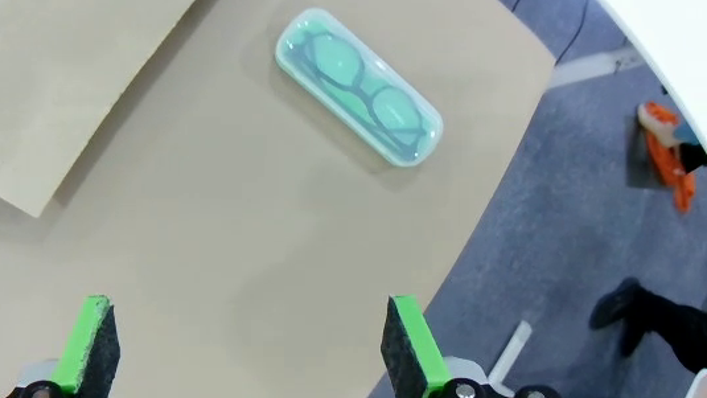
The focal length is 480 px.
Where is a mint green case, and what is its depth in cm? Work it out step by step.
Position in the image: (324, 57)
Edges: (288, 26), (431, 150)
Apparent span = √((431 - 288)² + (150 - 26)²) = 189 px
Actual span ≈ 15.9 cm
Distance = focal length · actual span / apparent span = 480 · 15.9 / 189 = 40.4 cm
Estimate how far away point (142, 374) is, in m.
0.38
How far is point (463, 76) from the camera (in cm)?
43.5
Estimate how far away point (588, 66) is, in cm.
75.5
